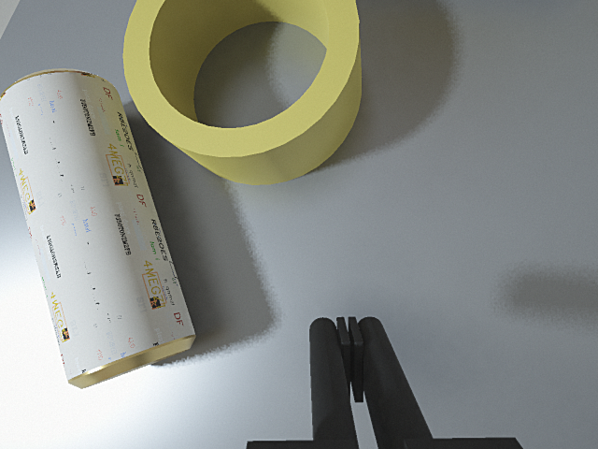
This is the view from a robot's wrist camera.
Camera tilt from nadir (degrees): 12 deg
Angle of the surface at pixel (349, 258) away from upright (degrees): 90 deg
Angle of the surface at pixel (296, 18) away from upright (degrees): 0 deg
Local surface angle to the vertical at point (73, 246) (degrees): 83 deg
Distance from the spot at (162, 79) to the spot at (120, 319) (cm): 10.3 cm
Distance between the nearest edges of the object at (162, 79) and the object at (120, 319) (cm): 1.6 cm
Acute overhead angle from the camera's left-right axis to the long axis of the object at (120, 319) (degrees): 69 deg
